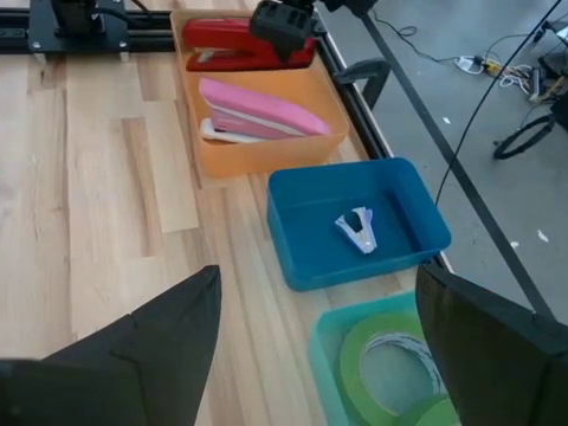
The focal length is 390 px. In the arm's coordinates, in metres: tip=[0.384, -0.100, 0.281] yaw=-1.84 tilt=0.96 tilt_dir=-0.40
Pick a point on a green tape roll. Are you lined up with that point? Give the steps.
Green tape roll: pixel (391, 329)
Going straight down, the gripper lands at: (237, 409)
Gap right in the picture: about 0.150 m
Gap up in the picture: about 0.076 m
Picture right, in the arm's axes = (cos(yaw), sin(yaw)) = (cos(-1.84), sin(-1.84)) = (-0.266, -0.964)
Picture up, in the arm's axes = (-sin(yaw), cos(yaw)) = (0.964, -0.266)
Move = gap right * picture right + gap up * picture up = 0.150 * (-0.266, -0.964) + 0.076 * (0.964, -0.266) = (0.033, -0.165) m
Goal = tip + move = (0.384, -0.100) + (0.033, -0.165) = (0.417, -0.265) m
Distance to move = sqrt(0.033^2 + (-0.165)^2) = 0.168 m
Lined up (within 0.02 m)? 0.168 >= 0.02, so no
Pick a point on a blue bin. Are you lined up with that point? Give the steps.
Blue bin: pixel (315, 193)
Going straight down, the gripper lands at: (237, 409)
Gap right in the picture: about 0.074 m
Gap up in the picture: about 0.236 m
Picture right, in the arm's axes = (cos(yaw), sin(yaw)) = (cos(-1.84), sin(-1.84)) = (-0.266, -0.964)
Picture up, in the arm's axes = (-sin(yaw), cos(yaw)) = (0.964, -0.266)
Move = gap right * picture right + gap up * picture up = 0.074 * (-0.266, -0.964) + 0.236 * (0.964, -0.266) = (0.208, -0.134) m
Goal = tip + move = (0.384, -0.100) + (0.208, -0.134) = (0.592, -0.234) m
Distance to move = sqrt(0.208^2 + (-0.134)^2) = 0.247 m
Lined up (within 0.02 m)? 0.247 >= 0.02, so no
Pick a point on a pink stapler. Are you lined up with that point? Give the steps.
Pink stapler: pixel (255, 117)
Going straight down, the gripper lands at: (237, 409)
Gap right in the picture: about -0.009 m (measured parallel to the ground, though from here the point appears right of the landing spot)
Gap up in the picture: about 0.310 m
Picture right, in the arm's axes = (cos(yaw), sin(yaw)) = (cos(-1.84), sin(-1.84)) = (-0.266, -0.964)
Picture up, in the arm's axes = (-sin(yaw), cos(yaw)) = (0.964, -0.266)
Move = gap right * picture right + gap up * picture up = -0.009 * (-0.266, -0.964) + 0.310 * (0.964, -0.266) = (0.301, -0.074) m
Goal = tip + move = (0.384, -0.100) + (0.301, -0.074) = (0.685, -0.174) m
Distance to move = sqrt(0.301^2 + (-0.074)^2) = 0.310 m
Lined up (within 0.02 m)? 0.310 >= 0.02, so no
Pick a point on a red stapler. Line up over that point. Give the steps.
Red stapler: pixel (231, 51)
Going straight down, the gripper lands at: (237, 409)
Gap right in the picture: about -0.045 m
Gap up in the picture: about 0.383 m
Picture right, in the arm's axes = (cos(yaw), sin(yaw)) = (cos(-1.84), sin(-1.84)) = (-0.266, -0.964)
Picture up, in the arm's axes = (-sin(yaw), cos(yaw)) = (0.964, -0.266)
Move = gap right * picture right + gap up * picture up = -0.045 * (-0.266, -0.964) + 0.383 * (0.964, -0.266) = (0.381, -0.058) m
Goal = tip + move = (0.384, -0.100) + (0.381, -0.058) = (0.765, -0.158) m
Distance to move = sqrt(0.381^2 + (-0.058)^2) = 0.385 m
Lined up before moving (within 0.02 m)? 0.385 >= 0.02, so no
